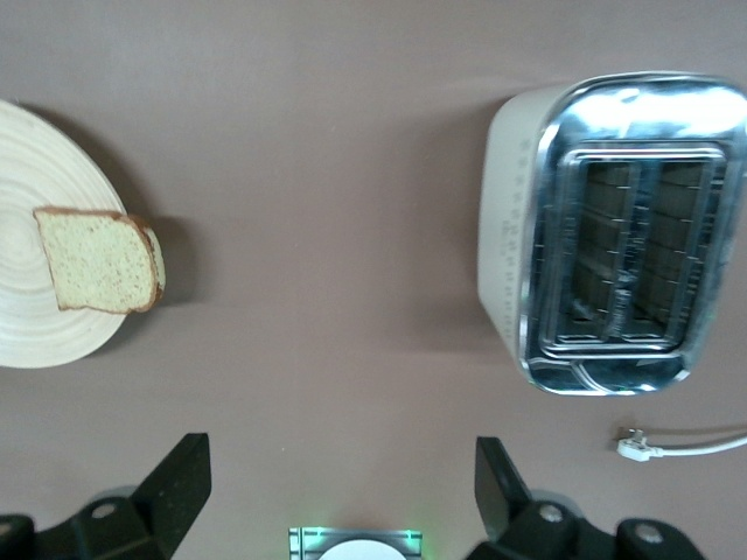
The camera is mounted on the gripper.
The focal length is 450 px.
Euclidean distance to the bread from fingertips	42 cm
